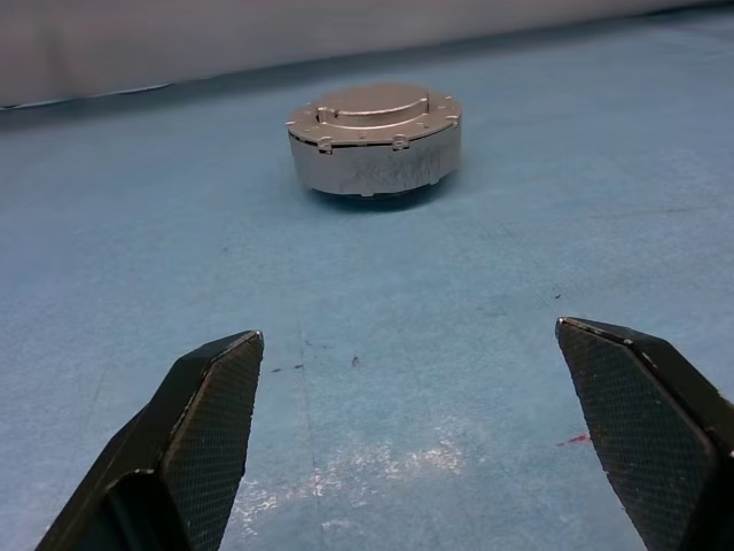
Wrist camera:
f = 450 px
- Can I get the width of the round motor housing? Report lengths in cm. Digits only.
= 9.9
